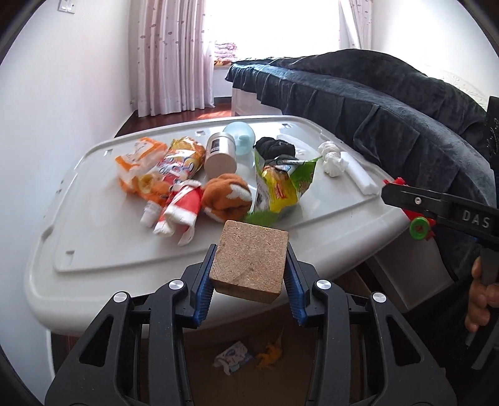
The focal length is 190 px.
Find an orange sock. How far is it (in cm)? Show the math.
Location: (227, 199)
Opposite edges: (203, 209), (249, 188)
Size in the image = sqrt((249 - 203)^2 + (209 - 188)^2) = 51 px
Real size: about 5.5 cm
Depth = focal length * real size / size in the image = 190 * 5.5 / 51 = 20.5 cm
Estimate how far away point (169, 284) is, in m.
0.07
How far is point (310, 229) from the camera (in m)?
0.22
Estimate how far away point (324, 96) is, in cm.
46.1
